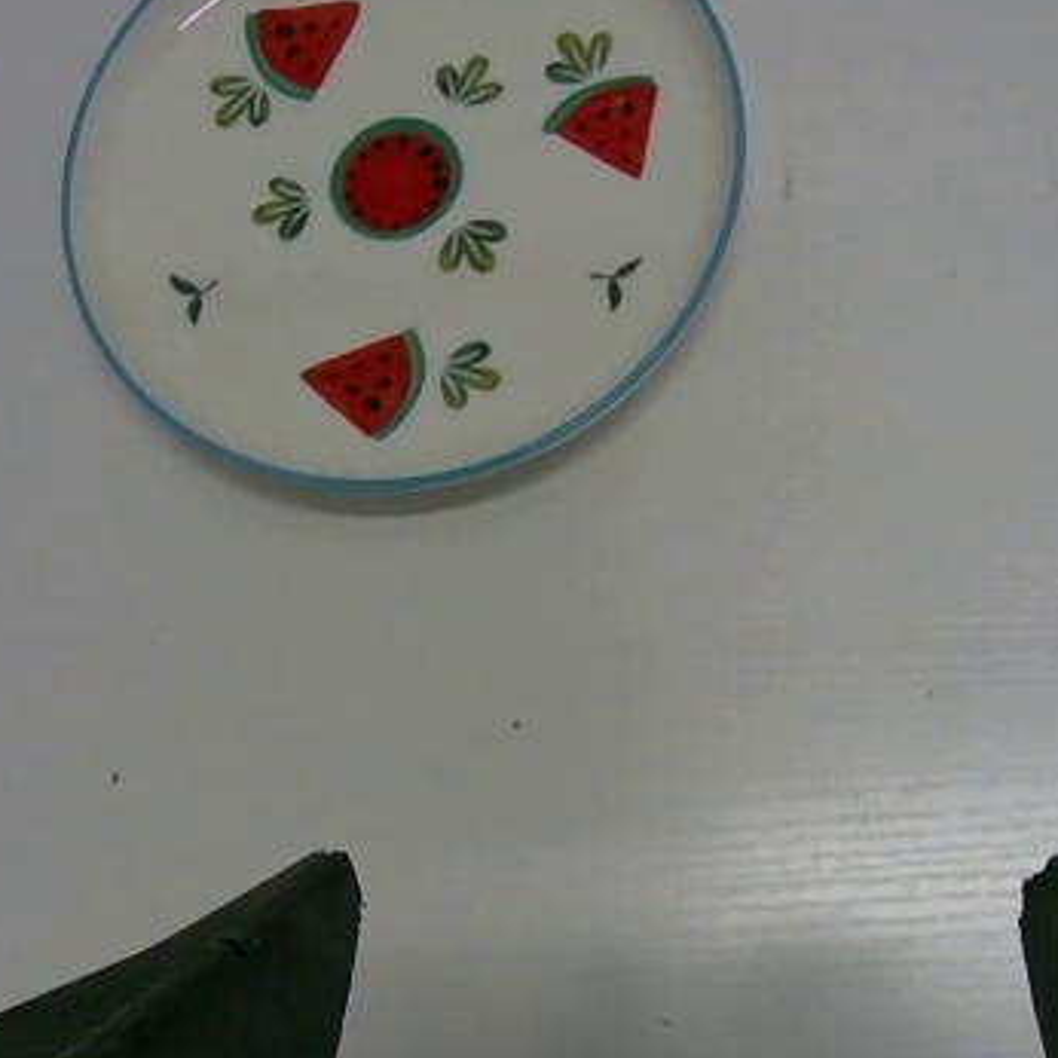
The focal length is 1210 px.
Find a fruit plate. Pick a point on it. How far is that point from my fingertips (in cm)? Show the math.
Where the fingertips would meet: at (687, 883), depth ≈ 14.9 cm
Fruit plate: at (399, 212), depth ≈ 37.4 cm
Forward = object depth − fingertip depth = 37.4 − 14.9 = 22.5 cm
Right of the fingertips ≈ -9.5 cm
Down from the fingertips ≈ -17.7 cm
Distance = √(forward² + right² + down²) = √(22.5² + (-9.5)² + (-17.7)²) = 30.2 cm
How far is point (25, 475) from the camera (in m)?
0.363
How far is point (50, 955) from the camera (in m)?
0.331
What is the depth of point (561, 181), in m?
0.371
